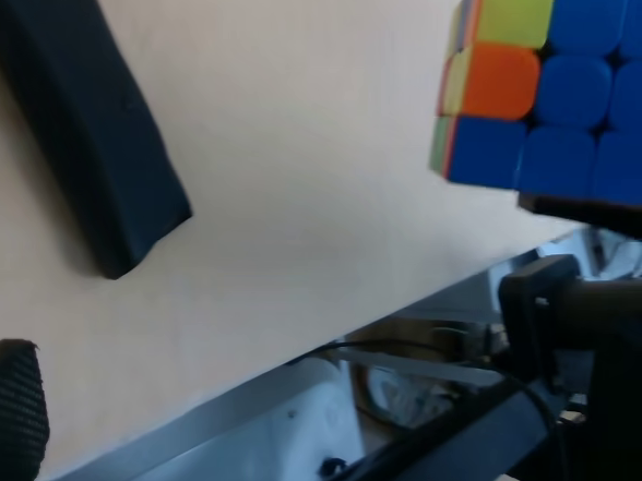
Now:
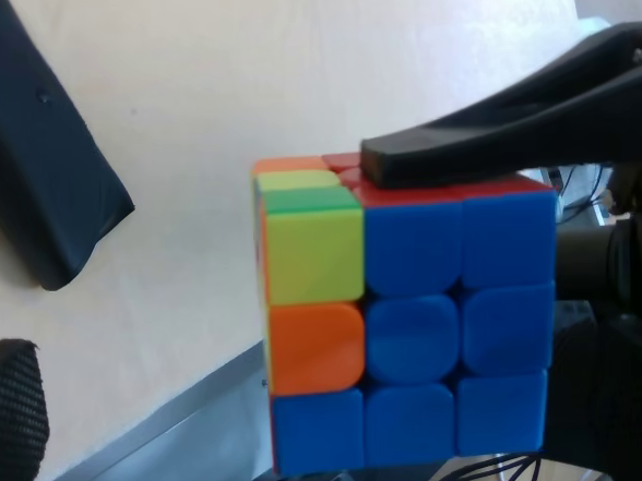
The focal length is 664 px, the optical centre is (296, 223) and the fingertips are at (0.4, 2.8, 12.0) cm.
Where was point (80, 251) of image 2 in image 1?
[142, 244]
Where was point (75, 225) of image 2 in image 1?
[142, 220]
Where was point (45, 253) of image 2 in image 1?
[111, 241]
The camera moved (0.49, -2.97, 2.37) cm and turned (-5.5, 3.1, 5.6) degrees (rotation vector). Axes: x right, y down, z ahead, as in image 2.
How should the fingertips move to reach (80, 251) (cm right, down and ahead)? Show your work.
Match in image 1: (142, 244)
Lens distortion: small
Without the rotation = (142, 244) rotated by (5.5, -3.1, -5.6) degrees = (103, 197)
Parallax in y = 197 - 251 = -54 px
Pixels from centre = 197 - 223 = -26 px
Depth = (focal length · move down - pixels from centre · move ahead) / parallax = (664 · (-2.97) - (-26) · 2.37) / (-54) = (-1972.08 - (-61.62)) / (-54) = -1910.46 / (-54) = 35.4 cm
Right of the camera = (x - centre x) · depth / focal length = (80 - 296) · 35.4 / 664 = -11.5 cm
Down from the camera = (y - centre y) · depth / focal length = (251 - 223) · 35.4 / 664 = 1.5 cm
Offset = (right, down, depth) - fingertips = (-11.5, 1.5, 35.4) - (0.4, 2.8, 12.0) = (-11.9, -1.3, 23.4) cm
Between the fingers? no
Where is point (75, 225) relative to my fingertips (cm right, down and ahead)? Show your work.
Match in image 1: (142, 220)
Lens distortion: small
Without the rotation = (142, 220) rotated by (5.5, -3.1, -5.6) degrees = (100, 173)
Parallax in y = 173 - 225 = -52 px
Pixels from centre = 173 - 223 = -50 px
Depth = (focal length · move down - pixels from centre · move ahead) / parallax = (664 · (-2.97) - (-50) · 2.37) / (-52) = (-1972.08 - (-118.5)) / (-52) = -1853.58 / (-52) = 35.6 cm
Right of the camera = (x - centre x) · depth / focal length = (75 - 296) · 35.6 / 664 = -11.8 cm
Down from the camera = (y - centre y) · depth / focal length = (225 - 223) · 35.6 / 664 = 0.1 cm
Offset = (right, down, depth) - fingertips = (-11.8, 0.1, 35.6) - (0.4, 2.8, 12.0) = (-12.2, -2.7, 23.6) cm
Between the fingers? no
